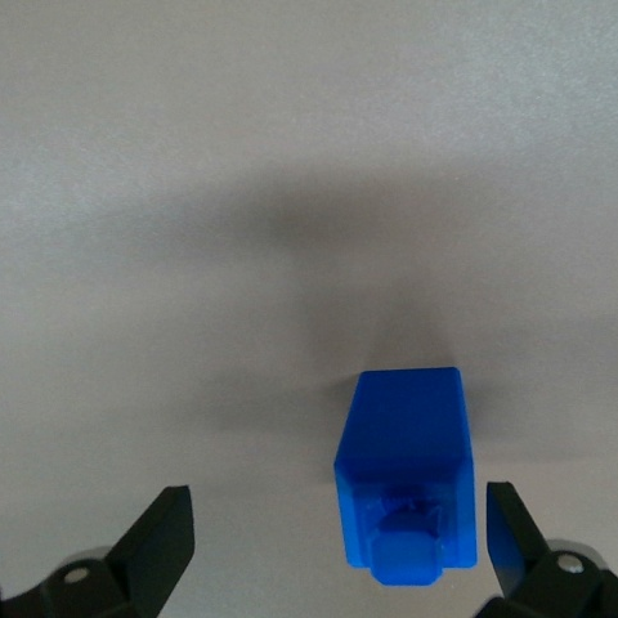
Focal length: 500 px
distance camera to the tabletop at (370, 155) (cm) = 20.3
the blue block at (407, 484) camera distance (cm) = 15.4
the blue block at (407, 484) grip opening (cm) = 4.4
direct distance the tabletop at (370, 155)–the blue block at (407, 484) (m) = 0.128
